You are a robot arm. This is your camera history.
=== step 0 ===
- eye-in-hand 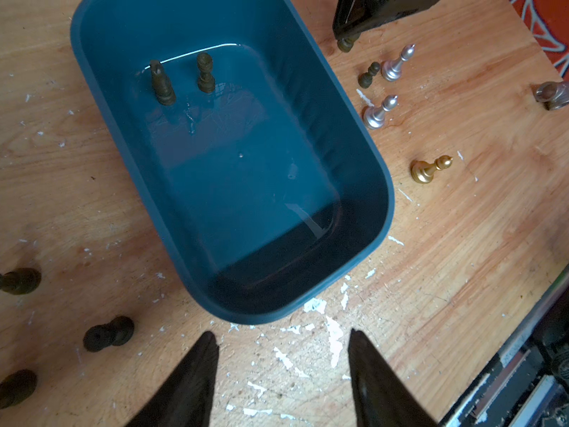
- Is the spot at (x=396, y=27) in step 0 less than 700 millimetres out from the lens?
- Yes.
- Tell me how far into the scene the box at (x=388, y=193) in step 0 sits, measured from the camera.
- 180 millimetres.
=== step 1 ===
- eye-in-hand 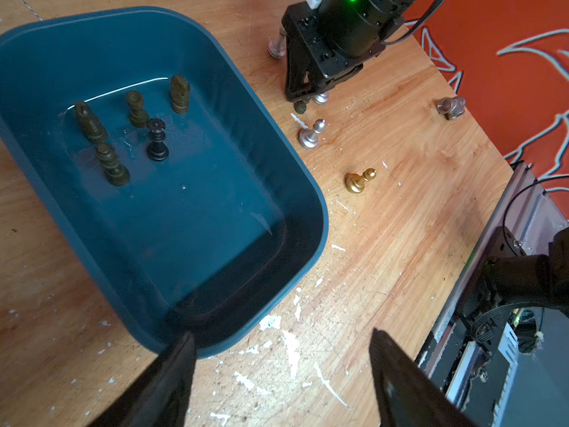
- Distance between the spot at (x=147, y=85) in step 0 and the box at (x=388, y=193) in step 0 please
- 227 millimetres.
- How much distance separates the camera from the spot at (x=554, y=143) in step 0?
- 353 millimetres.
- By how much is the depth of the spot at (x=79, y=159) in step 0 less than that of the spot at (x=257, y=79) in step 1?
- 107 millimetres.
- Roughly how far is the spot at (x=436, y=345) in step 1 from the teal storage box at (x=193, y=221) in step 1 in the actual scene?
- 317 millimetres.
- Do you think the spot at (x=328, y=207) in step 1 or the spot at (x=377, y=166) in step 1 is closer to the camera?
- The spot at (x=328, y=207) in step 1.
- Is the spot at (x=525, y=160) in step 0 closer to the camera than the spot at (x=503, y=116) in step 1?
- Yes.
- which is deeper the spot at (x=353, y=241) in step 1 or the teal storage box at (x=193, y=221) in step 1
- The spot at (x=353, y=241) in step 1.
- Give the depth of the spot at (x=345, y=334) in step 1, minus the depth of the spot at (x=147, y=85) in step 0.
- 43 millimetres.
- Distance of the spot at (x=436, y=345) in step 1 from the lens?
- 301 millimetres.
